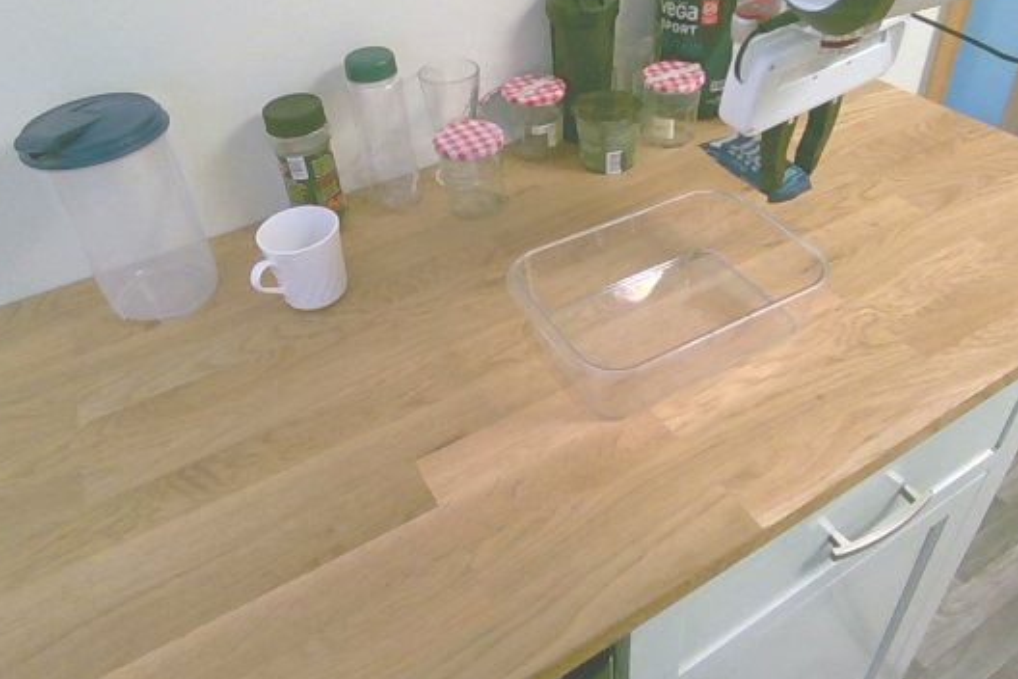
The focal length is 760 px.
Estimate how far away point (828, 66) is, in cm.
65.4
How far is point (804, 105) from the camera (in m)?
0.67
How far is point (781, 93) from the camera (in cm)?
63.7
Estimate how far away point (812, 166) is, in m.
0.75
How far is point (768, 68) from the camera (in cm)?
60.8
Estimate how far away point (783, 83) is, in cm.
63.3
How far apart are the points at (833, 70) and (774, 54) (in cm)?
9.1
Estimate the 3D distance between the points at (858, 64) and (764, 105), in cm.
11.9
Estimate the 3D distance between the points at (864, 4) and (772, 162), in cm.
26.6
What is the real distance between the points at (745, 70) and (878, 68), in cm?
17.2
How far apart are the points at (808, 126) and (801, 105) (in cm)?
7.5
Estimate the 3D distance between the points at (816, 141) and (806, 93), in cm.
8.5
